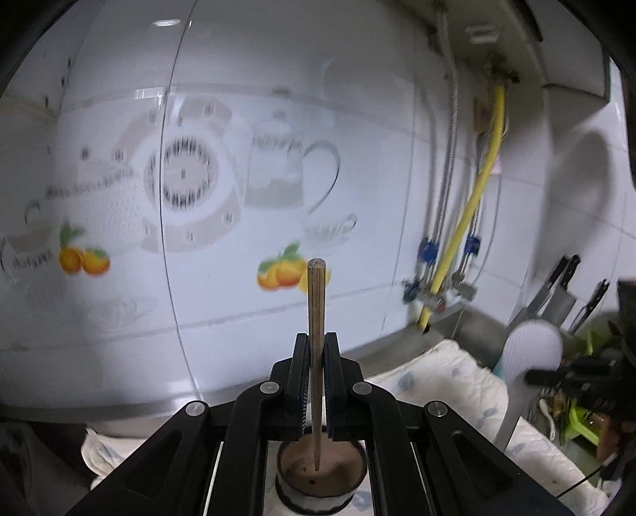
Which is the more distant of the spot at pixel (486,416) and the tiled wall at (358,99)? the spot at pixel (486,416)
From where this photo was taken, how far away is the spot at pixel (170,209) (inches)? 8 in
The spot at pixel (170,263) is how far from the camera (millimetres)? 215 mm
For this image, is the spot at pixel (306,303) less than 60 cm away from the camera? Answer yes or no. yes
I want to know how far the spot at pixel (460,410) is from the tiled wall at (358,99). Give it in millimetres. 581 mm
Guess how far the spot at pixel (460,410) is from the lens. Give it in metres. 0.39 m
